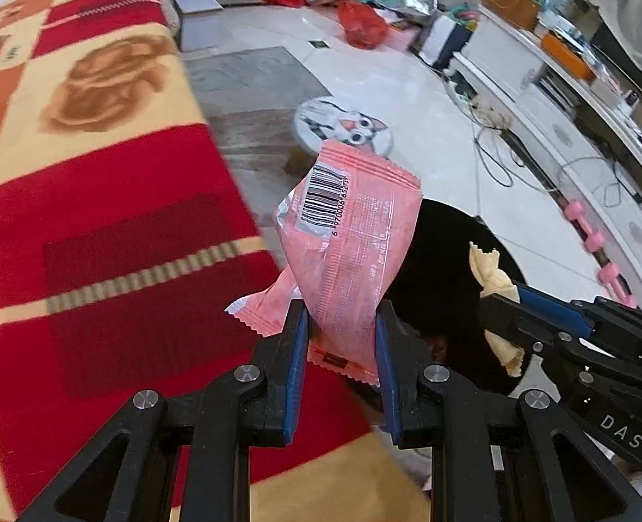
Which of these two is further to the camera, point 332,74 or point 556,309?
point 332,74

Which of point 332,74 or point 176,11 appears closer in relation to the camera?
point 176,11

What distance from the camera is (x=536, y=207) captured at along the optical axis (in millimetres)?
1129

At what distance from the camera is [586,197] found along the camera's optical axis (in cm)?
107.1

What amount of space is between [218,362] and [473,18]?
1884 millimetres

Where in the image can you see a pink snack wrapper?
(350,234)

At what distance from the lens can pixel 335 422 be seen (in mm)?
180

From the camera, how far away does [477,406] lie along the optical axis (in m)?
0.067

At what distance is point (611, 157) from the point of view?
0.982 metres

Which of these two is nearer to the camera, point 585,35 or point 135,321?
point 135,321

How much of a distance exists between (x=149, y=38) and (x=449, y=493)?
492 mm

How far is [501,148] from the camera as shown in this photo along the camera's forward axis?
1.262 metres

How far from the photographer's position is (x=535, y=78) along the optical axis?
3.581 feet

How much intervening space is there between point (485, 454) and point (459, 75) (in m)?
1.796

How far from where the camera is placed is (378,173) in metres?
0.123

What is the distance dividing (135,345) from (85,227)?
3.82 inches

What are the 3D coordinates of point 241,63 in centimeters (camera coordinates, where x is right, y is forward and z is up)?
(-32.8, 114.4, 77.3)

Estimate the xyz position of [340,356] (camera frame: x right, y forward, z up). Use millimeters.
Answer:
(7, 123, -36)

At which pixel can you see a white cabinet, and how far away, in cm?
(590, 103), 89.4 cm
